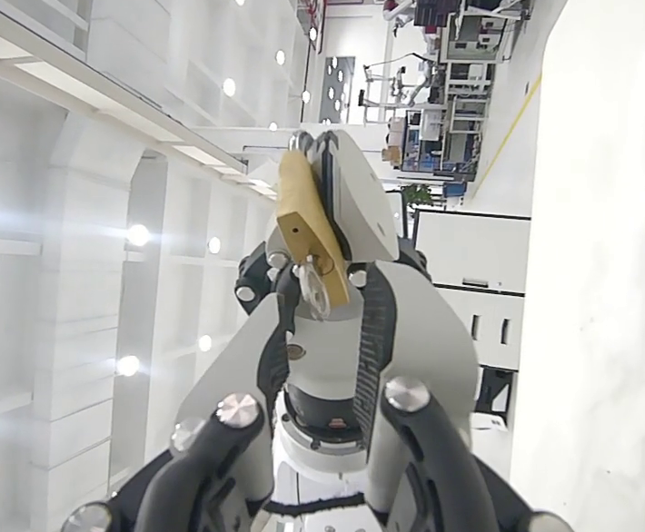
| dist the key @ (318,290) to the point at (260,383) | 4.3 cm. |
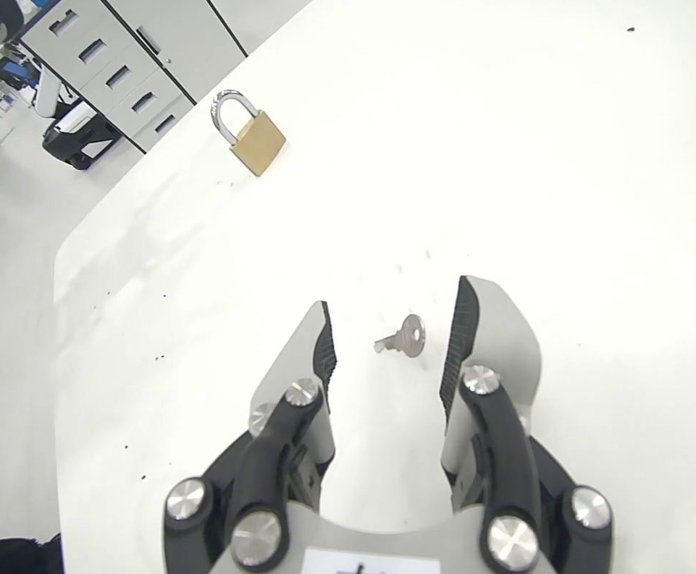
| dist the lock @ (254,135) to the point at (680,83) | 28.0 cm. |
